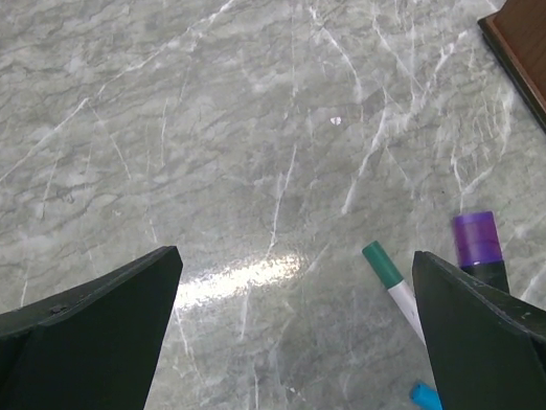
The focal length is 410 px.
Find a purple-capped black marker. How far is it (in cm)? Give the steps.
Pixel: (476, 237)
Opposite edges: (458, 258), (500, 251)
Span in pixels = sqrt((500 - 458)^2 + (258 - 251)^2) = 43 px
Actual span: about 2.5 cm
Distance = focal length * actual span / span in pixels = 410 * 2.5 / 43 = 23.8 cm
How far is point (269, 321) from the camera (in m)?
0.259
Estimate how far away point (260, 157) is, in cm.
28.1
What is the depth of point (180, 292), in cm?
26.1
